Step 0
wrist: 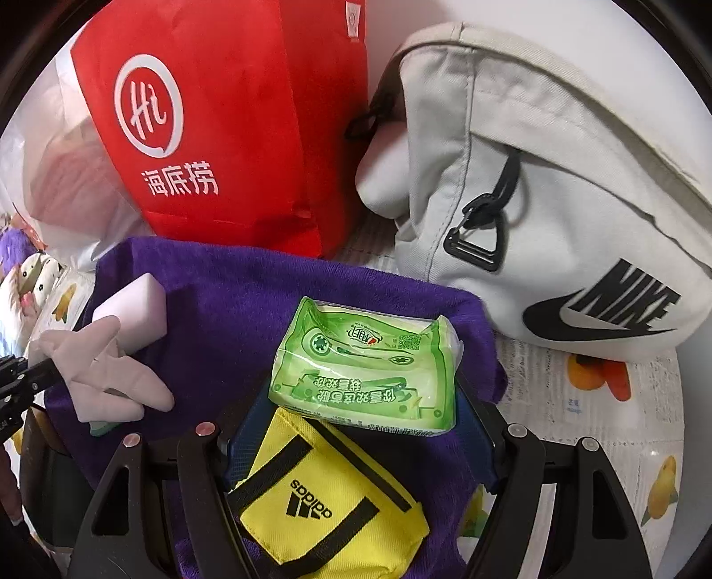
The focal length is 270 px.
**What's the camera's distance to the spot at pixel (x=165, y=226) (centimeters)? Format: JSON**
{"value_cm": 21.0}

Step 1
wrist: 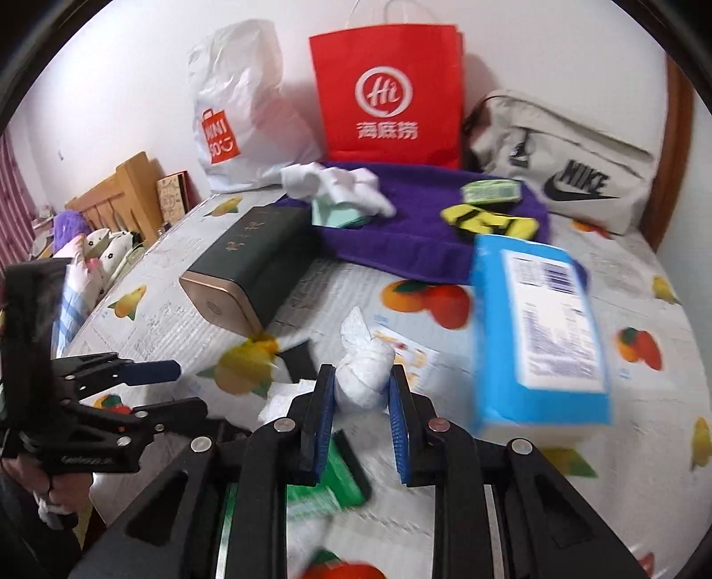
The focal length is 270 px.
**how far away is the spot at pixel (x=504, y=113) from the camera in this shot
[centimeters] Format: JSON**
{"value_cm": 29.9}

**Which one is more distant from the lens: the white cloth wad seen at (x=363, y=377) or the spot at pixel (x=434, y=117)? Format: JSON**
{"value": "spot at pixel (x=434, y=117)"}

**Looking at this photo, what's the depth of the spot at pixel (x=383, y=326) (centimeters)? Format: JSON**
{"value_cm": 22.8}

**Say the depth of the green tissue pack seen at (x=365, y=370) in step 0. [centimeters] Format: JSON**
{"value_cm": 10.3}

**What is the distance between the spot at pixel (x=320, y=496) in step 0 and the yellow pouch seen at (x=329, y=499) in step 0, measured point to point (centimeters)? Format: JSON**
{"value_cm": 0.5}

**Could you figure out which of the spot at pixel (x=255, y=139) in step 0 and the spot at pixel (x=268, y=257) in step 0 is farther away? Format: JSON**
{"value": "spot at pixel (x=268, y=257) in step 0"}

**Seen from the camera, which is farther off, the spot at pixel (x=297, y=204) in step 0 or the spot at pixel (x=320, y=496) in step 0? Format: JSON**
{"value": "spot at pixel (x=297, y=204) in step 0"}

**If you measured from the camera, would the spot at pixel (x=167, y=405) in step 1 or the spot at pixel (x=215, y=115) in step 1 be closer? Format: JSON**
{"value": "spot at pixel (x=167, y=405) in step 1"}

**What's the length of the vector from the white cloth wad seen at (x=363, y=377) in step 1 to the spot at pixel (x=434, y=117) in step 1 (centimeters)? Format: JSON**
{"value_cm": 38.9}

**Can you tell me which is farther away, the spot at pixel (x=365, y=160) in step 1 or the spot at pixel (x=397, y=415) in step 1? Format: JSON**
{"value": "spot at pixel (x=365, y=160) in step 1"}

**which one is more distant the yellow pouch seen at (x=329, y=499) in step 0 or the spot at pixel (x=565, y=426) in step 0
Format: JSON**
{"value": "spot at pixel (x=565, y=426) in step 0"}

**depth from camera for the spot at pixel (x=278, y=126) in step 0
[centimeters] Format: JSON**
{"value_cm": 11.4}

